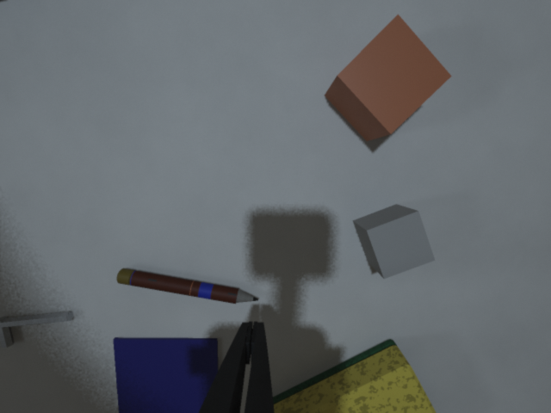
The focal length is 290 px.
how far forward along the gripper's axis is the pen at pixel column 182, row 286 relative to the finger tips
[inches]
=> about 1.6 in
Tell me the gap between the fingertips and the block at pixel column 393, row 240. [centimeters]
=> about 9.0 cm
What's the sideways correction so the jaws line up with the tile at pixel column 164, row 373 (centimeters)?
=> 6.7 cm left
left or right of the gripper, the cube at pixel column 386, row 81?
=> right
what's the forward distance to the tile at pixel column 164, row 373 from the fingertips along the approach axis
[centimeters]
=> about 5.0 cm
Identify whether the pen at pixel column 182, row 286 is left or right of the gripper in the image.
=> left
